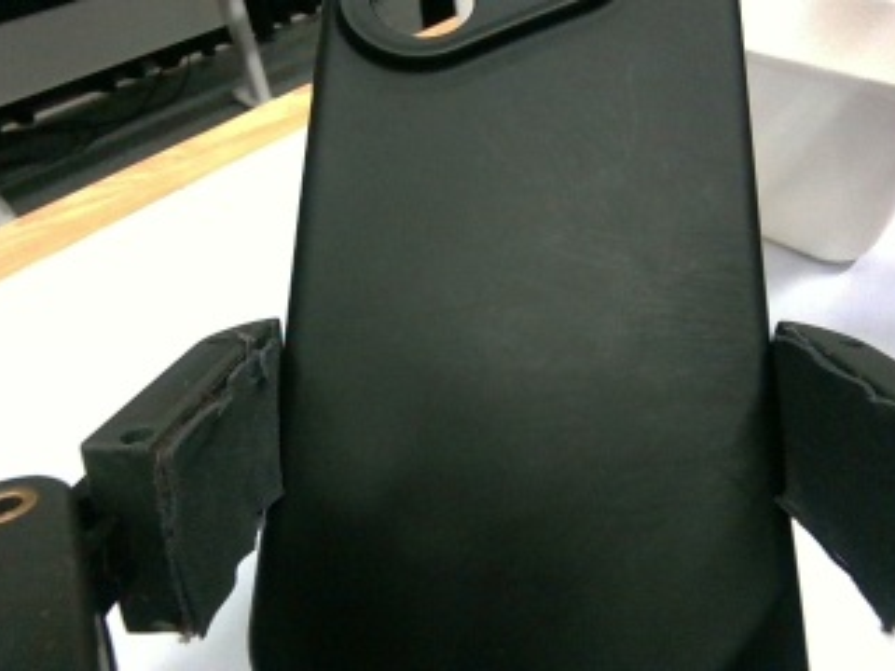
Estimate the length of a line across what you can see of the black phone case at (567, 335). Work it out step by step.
Actual size ≈ 6.7 cm
Endpoints: (289, 335), (767, 335)
Apparent size = 767 − 289 = 478 px
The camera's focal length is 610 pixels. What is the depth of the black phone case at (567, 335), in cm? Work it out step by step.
Distance = focal length × actual size ÷ apparent size = 610 × 6.7 ÷ 478 = 8.6 cm
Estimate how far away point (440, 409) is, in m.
0.082
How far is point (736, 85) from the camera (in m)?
0.095
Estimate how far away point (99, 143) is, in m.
1.713
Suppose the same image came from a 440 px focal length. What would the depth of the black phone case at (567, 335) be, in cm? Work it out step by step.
Distance = focal length × actual size ÷ apparent size = 440 × 6.7 ÷ 478 = 6.2 cm
